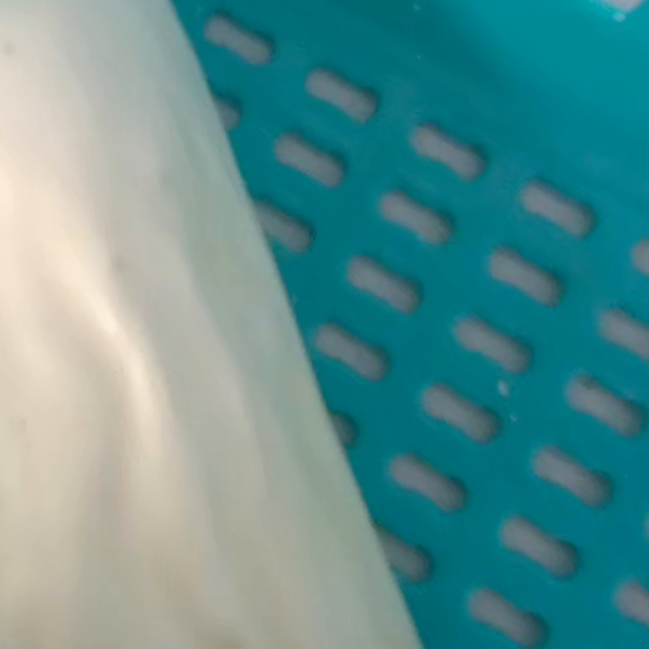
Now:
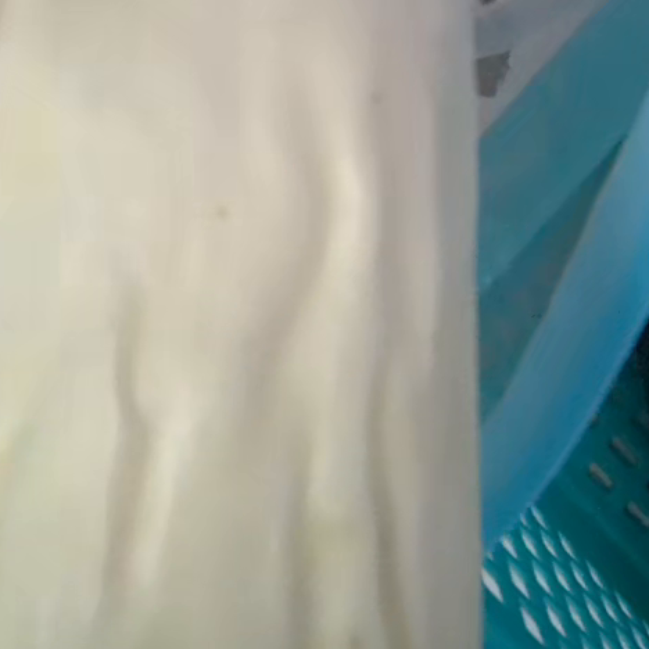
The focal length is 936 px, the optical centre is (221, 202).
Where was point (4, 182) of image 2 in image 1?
moved
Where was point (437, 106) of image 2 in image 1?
moved
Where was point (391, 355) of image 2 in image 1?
moved
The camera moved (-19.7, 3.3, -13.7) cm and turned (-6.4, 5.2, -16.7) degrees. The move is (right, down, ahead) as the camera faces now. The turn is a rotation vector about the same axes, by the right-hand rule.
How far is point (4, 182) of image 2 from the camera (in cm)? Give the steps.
Match in image 1: it moved, so can't triangulate
Estimated depth: about 6.8 cm
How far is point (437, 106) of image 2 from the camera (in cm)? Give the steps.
Match in image 1: it moved, so can't triangulate
Estimated depth: about 6.8 cm
